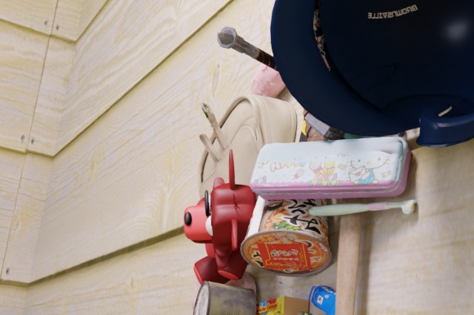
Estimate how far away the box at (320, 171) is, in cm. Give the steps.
Edges: (252, 172), (409, 166)
Actual size across the view ~ 19.8 cm
Size in the image = sqrt((409 - 252)**2 + (172 - 166)**2) = 157 px
Focal length ~ 750 px
Depth = focal length * actual size / size in the image = 750 * 19.8 / 157 = 94.6 cm
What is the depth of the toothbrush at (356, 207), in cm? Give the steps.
Edges: (308, 212), (415, 206)
Actual size across the view ~ 13.3 cm
Size in the image = sqrt((415 - 308)**2 + (212 - 206)**2) = 107 px
Depth = focal length * actual size / size in the image = 750 * 13.3 / 107 = 93.2 cm
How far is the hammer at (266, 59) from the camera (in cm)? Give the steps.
Edges: (221, 29), (342, 139)
Actual size across the view ~ 18.4 cm
Size in the image = sqrt((342 - 221)**2 + (139 - 29)**2) = 164 px
Depth = focal length * actual size / size in the image = 750 * 18.4 / 164 = 84.1 cm
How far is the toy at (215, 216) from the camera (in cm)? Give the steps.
Edges: (231, 149), (212, 282)
Actual size across the view ~ 20.1 cm
Size in the image = sqrt((231 - 212)**2 + (282 - 149)**2) = 134 px
Depth = focal length * actual size / size in the image = 750 * 20.1 / 134 = 112.5 cm
